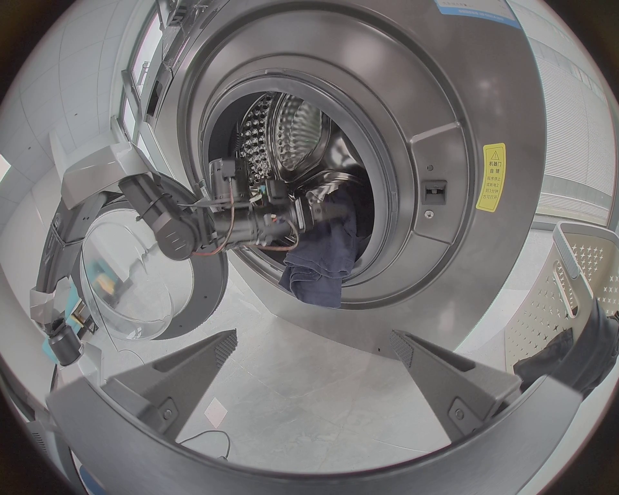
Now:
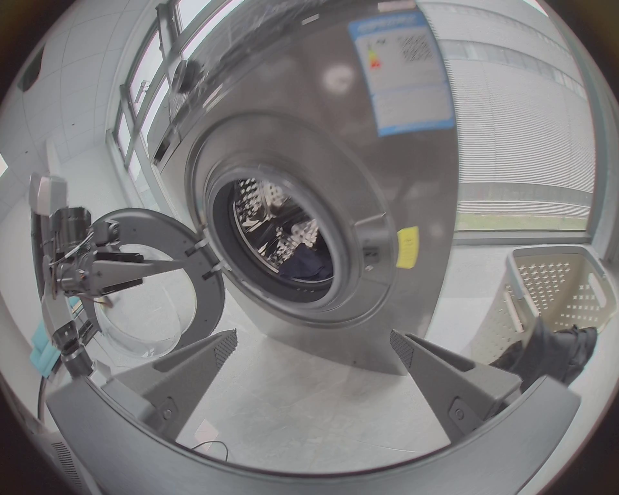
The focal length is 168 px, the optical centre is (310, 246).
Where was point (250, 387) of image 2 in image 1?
[256, 373]
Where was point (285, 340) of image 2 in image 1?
[297, 321]
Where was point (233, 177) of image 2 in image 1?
[236, 98]
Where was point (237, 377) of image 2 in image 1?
[243, 362]
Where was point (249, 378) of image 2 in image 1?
[256, 363]
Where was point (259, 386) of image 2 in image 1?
[267, 372]
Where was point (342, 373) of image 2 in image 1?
[362, 361]
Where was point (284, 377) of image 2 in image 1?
[295, 363]
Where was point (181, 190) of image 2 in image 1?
[176, 141]
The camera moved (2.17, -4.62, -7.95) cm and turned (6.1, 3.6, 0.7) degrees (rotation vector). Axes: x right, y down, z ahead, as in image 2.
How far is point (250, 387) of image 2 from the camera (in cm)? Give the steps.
Match in image 1: (256, 373)
Lens distortion: too large to triangulate
Depth ≈ 48.2 cm
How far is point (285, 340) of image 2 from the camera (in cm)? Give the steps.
Match in image 1: (297, 321)
Lens distortion: too large to triangulate
Depth ≈ 57.5 cm
